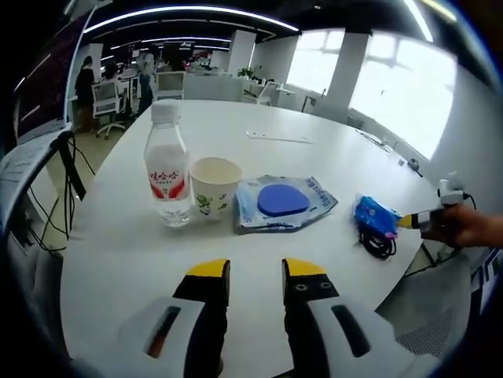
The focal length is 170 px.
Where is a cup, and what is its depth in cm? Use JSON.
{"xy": [215, 187], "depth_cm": 20.5}
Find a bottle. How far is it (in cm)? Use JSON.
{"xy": [168, 176], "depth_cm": 16.7}
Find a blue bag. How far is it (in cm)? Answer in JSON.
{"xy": [376, 216], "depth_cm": 29.9}
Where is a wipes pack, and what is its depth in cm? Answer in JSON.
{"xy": [284, 202], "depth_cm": 30.6}
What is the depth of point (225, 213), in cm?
26.1
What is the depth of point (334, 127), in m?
1.111
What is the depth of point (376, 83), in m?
1.792
